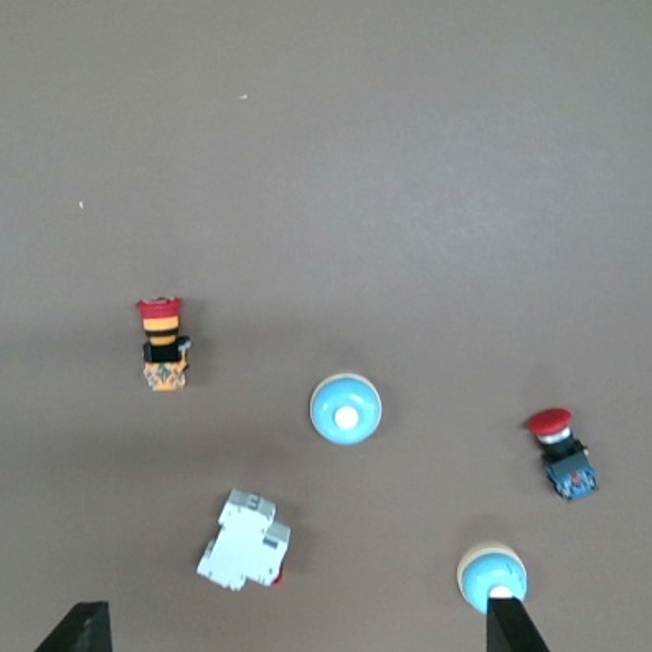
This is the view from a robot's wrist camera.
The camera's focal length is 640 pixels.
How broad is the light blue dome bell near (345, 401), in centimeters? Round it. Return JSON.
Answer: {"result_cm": 6}
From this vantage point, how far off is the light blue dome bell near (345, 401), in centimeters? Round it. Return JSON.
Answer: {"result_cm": 55}
